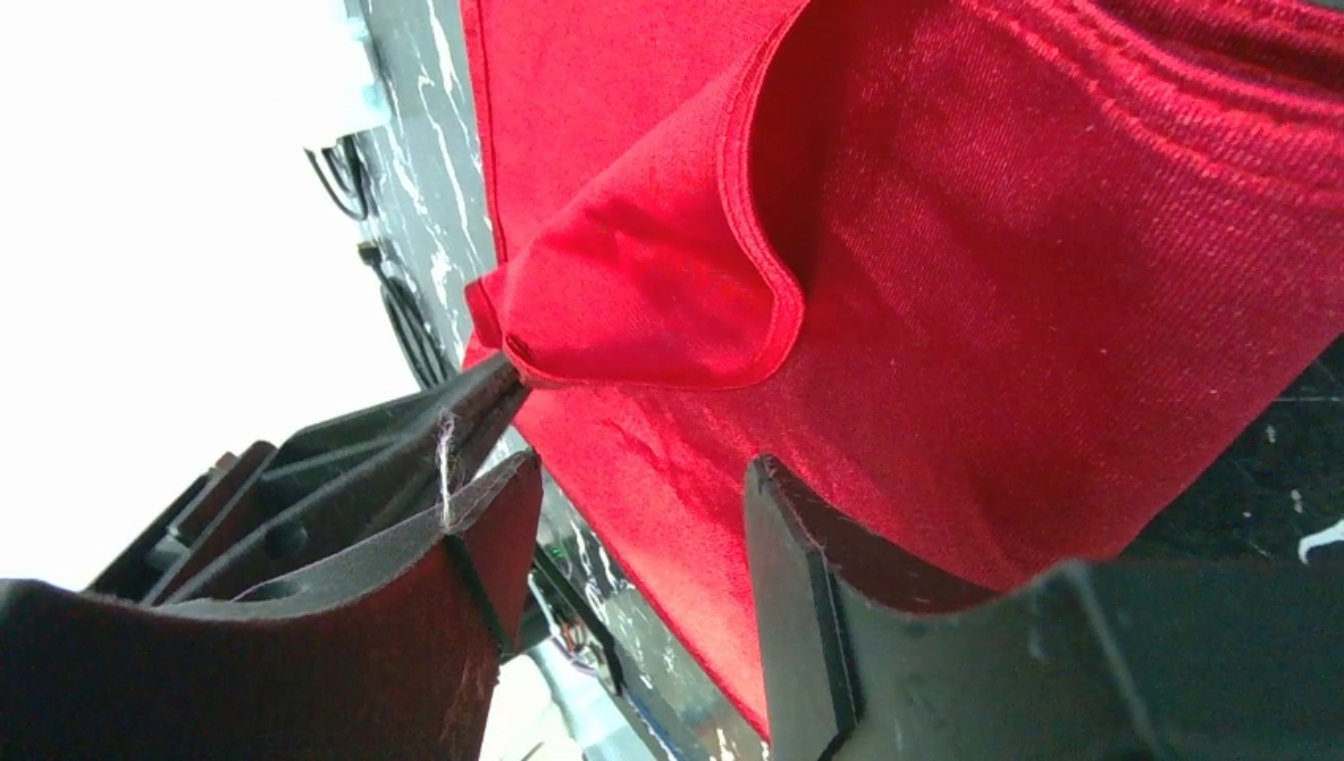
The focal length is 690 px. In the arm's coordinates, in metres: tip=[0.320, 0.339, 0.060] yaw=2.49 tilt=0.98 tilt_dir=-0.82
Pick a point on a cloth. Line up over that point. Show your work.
Cloth: pixel (921, 238)
Where the gripper would land: (771, 400)
Gap right in the image ~ 0.028 m
Gap up in the image ~ 0.058 m
Image right, in the arm's axes = (cos(yaw), sin(yaw)) = (cos(2.49), sin(2.49)) = (-0.795, 0.606)
Image up, in the arm's axes = (-sin(yaw), cos(yaw)) = (-0.606, -0.795)
Move = gap right * image right + gap up * image up = 0.028 * (-0.795, 0.606) + 0.058 * (-0.606, -0.795) = (-0.057, -0.029) m
New position = tip + move = (0.320, 0.339) + (-0.057, -0.029) = (0.263, 0.310) m
Length of the move = sqrt((-0.057)**2 + (-0.029)**2) = 0.064 m
Lined up before the move (within 0.02 m)? 0.064 >= 0.02, so no
